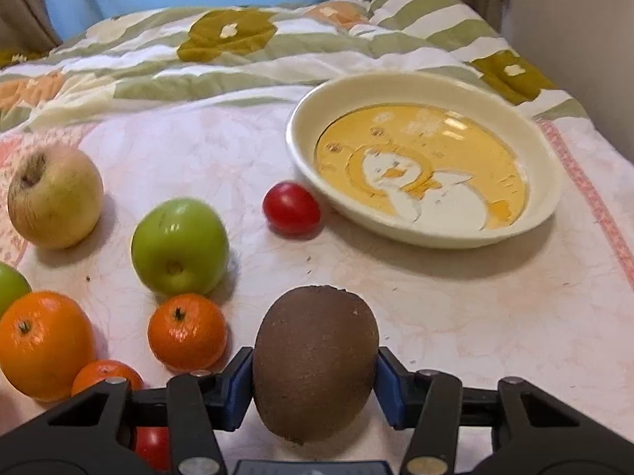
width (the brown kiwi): 4.1 centimeters
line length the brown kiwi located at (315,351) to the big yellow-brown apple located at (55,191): 19.1 centimeters
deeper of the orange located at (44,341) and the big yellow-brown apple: the big yellow-brown apple
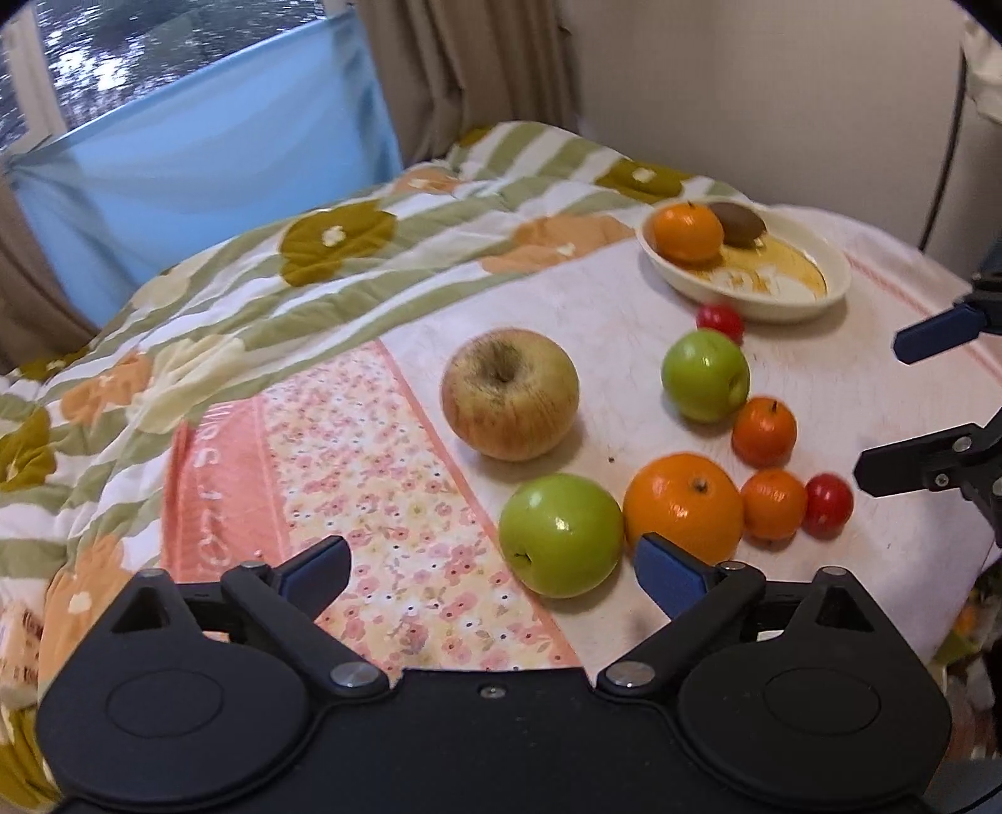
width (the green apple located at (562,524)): 5.4 centimeters
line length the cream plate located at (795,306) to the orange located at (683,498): 19.6 centimeters
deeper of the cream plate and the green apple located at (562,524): the cream plate
